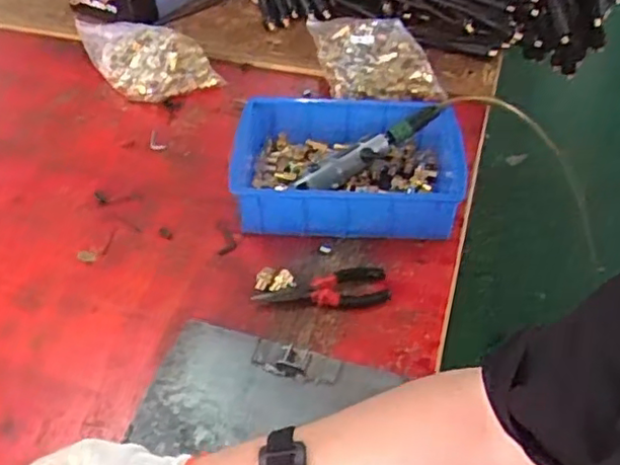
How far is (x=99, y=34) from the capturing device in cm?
111.3

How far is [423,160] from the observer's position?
3.044 ft

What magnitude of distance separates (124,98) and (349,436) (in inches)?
29.62

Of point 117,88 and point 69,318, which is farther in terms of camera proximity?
point 117,88

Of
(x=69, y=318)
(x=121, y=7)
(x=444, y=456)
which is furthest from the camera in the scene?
(x=121, y=7)

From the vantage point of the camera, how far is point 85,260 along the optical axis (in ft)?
2.731

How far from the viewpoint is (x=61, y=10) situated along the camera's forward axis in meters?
1.268

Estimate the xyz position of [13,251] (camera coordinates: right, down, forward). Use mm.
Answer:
(-391, 25, 850)

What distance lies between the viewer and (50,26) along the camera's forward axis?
1248 millimetres

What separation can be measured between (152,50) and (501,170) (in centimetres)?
138.6

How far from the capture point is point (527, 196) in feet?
6.995

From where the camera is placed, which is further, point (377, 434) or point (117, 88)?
point (117, 88)

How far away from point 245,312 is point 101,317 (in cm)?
16.9

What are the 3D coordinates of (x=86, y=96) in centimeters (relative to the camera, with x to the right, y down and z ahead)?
(-37.4, -22.7, 108.1)

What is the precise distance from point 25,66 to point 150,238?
52.1cm

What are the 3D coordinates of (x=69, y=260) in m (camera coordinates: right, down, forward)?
(-0.313, 0.037, 0.838)

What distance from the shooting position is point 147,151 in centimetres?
99.7

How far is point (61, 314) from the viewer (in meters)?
0.774

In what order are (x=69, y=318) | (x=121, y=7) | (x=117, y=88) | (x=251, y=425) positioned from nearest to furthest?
(x=251, y=425) → (x=69, y=318) → (x=117, y=88) → (x=121, y=7)

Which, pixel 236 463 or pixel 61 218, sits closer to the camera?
pixel 236 463

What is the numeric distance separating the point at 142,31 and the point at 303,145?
15.19 inches

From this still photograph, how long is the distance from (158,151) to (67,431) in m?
0.464

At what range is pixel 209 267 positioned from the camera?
0.827 m
